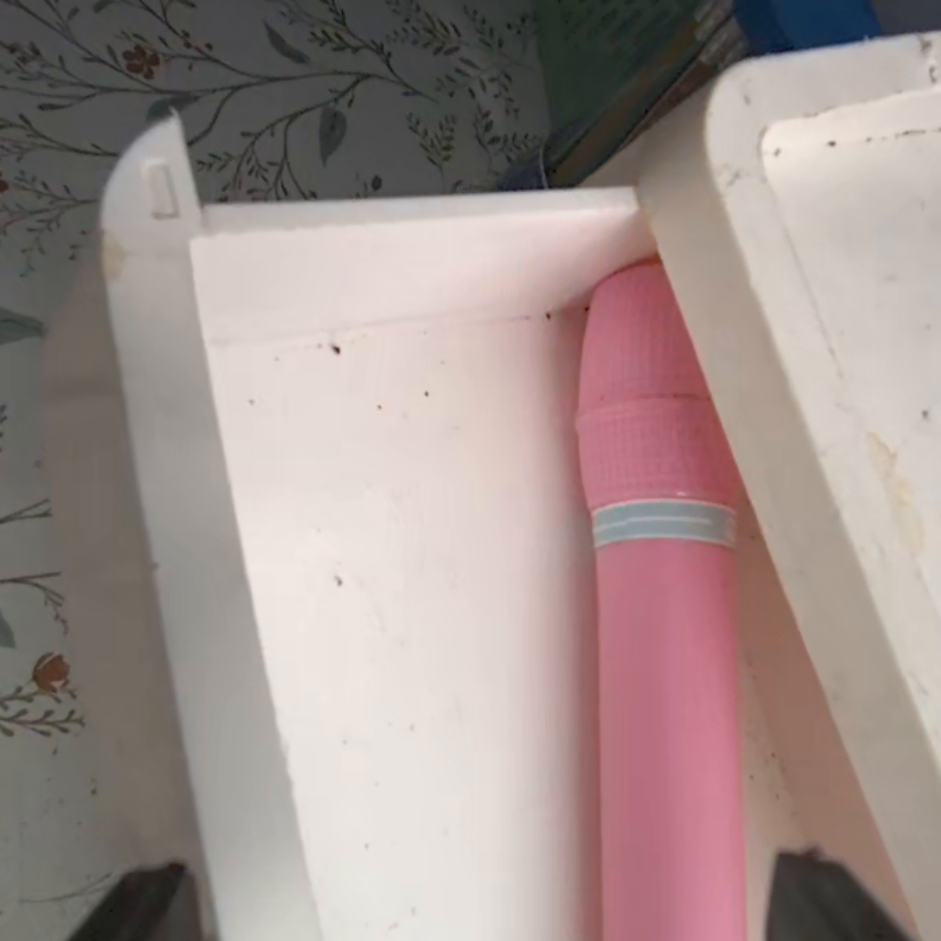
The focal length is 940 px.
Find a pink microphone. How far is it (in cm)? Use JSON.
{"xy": [655, 456], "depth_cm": 22.5}
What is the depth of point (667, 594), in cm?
22.0
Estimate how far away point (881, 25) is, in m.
0.362
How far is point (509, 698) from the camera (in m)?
0.229
